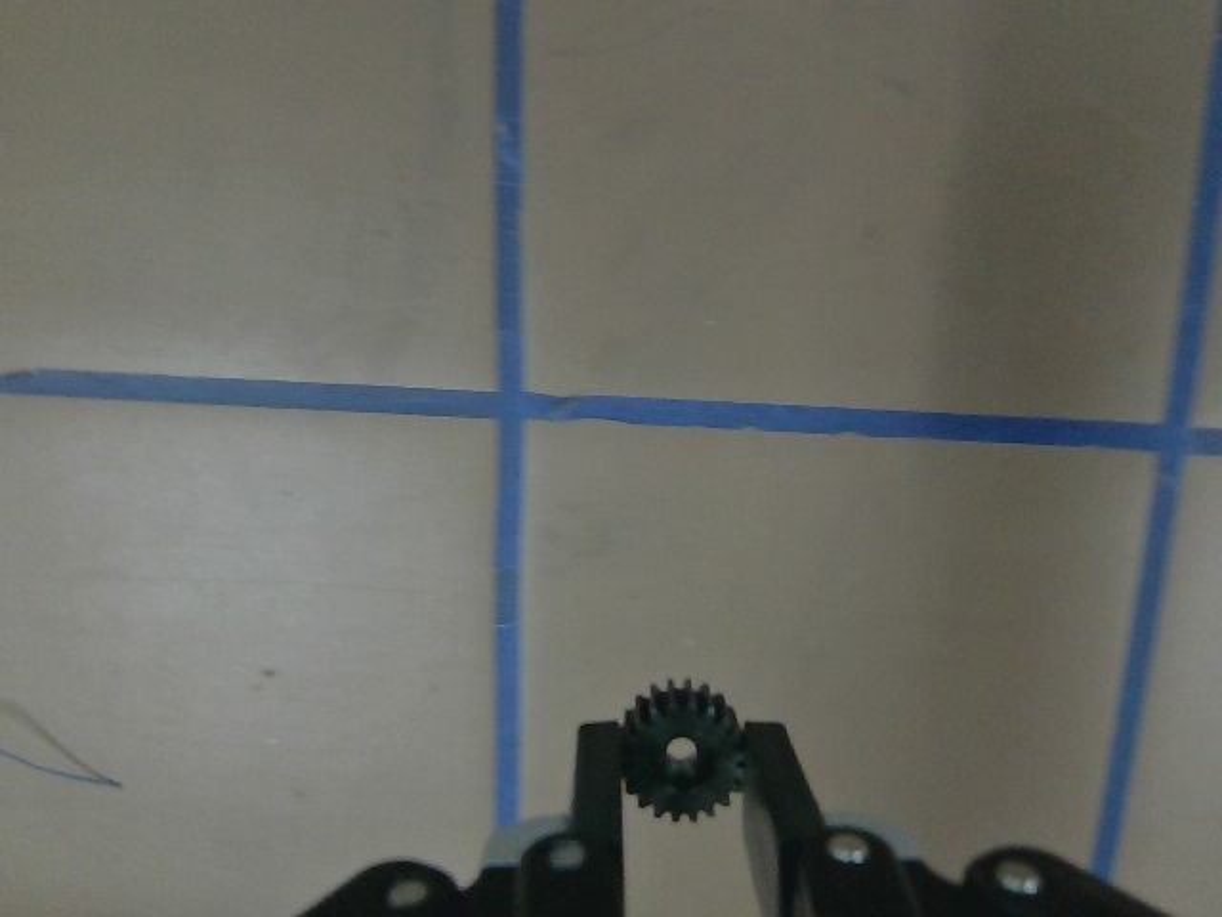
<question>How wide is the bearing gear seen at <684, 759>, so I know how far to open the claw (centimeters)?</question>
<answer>2.0 centimeters</answer>
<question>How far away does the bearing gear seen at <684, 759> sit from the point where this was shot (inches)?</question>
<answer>6.0 inches</answer>
